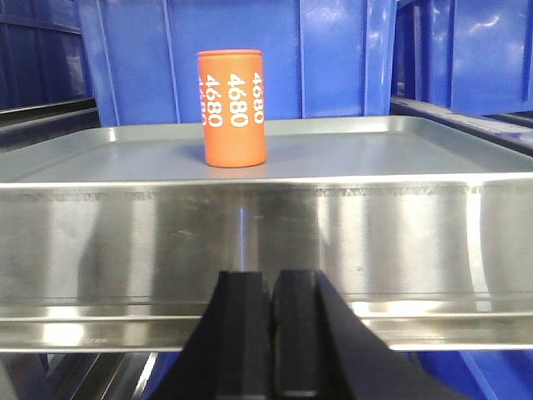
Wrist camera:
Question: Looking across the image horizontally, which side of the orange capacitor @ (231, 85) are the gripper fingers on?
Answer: Right

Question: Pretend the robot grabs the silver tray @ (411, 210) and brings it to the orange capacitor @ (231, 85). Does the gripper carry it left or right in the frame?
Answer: Left

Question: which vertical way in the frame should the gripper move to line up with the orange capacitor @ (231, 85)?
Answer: Up

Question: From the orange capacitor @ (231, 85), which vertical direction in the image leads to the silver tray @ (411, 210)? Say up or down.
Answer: Down

